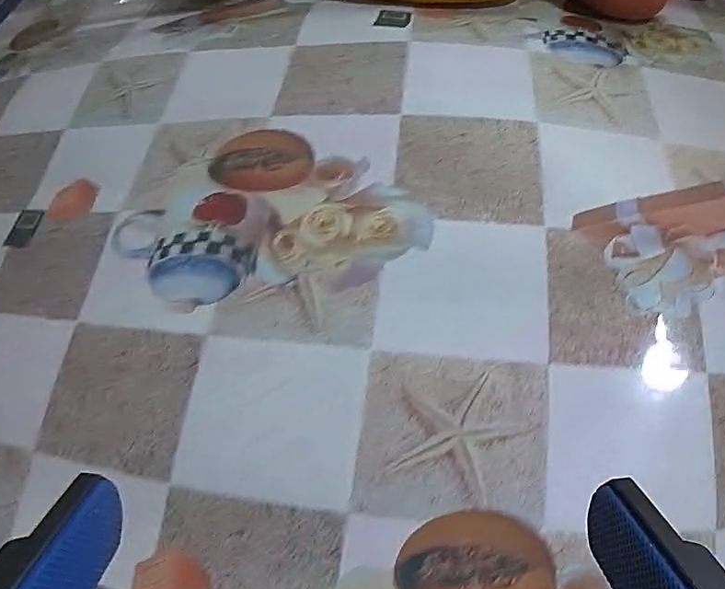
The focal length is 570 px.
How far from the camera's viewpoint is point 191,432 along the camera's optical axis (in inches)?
7.92

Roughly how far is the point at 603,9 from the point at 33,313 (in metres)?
0.36

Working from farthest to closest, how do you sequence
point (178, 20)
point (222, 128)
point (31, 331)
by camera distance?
point (178, 20) > point (222, 128) > point (31, 331)

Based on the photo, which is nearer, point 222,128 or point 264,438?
point 264,438

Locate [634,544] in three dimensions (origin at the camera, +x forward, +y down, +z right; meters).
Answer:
(0.085, 0.044, 0.049)

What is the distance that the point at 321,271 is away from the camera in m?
0.23

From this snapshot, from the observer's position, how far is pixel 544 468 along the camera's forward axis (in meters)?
0.18

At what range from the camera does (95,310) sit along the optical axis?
233 millimetres

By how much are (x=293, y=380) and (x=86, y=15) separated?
14.50 inches

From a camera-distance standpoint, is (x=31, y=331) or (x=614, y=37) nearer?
(x=31, y=331)

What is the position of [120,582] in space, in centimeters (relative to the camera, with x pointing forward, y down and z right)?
(17.1, 10.3, -8.7)

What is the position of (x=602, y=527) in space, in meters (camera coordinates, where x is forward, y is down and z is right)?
(0.099, 0.046, 0.048)

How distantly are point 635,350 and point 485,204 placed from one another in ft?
0.29

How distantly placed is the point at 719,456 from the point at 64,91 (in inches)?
16.01

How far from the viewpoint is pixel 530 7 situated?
31.8 cm

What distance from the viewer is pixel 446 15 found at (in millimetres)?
316

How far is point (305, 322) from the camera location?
0.723 ft

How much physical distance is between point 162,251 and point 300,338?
0.08m

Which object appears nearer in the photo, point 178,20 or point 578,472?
point 578,472

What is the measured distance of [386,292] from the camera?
8.80 inches

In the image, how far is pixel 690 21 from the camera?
0.31 m

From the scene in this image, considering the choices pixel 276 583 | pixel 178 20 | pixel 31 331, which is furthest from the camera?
pixel 178 20

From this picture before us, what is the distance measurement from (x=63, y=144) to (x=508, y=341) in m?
0.27
